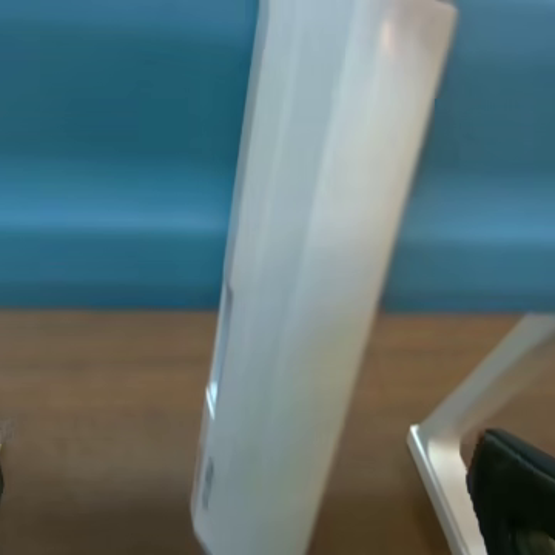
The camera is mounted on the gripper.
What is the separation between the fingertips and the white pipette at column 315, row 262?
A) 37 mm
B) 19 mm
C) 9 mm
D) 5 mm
A)
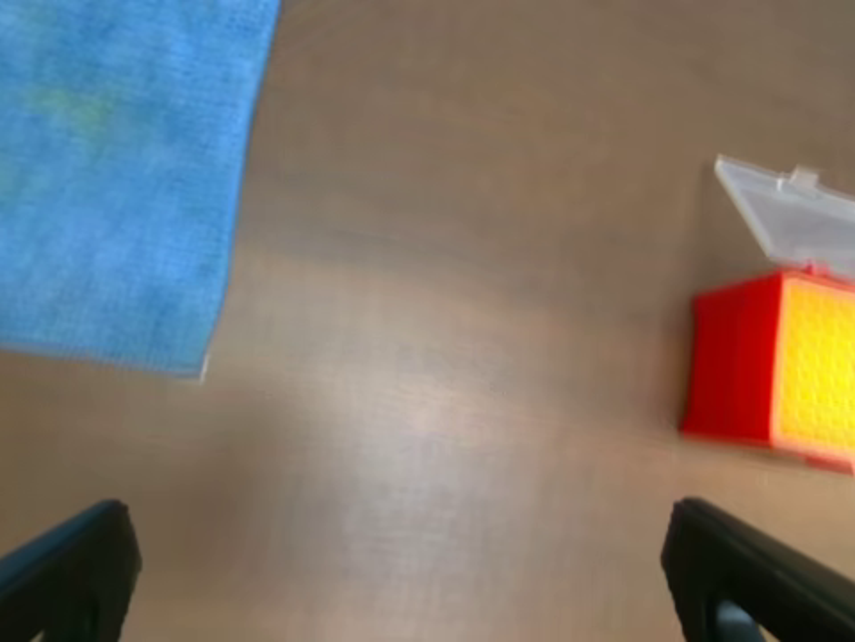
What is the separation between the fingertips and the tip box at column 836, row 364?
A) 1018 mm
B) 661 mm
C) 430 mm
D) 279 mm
D)
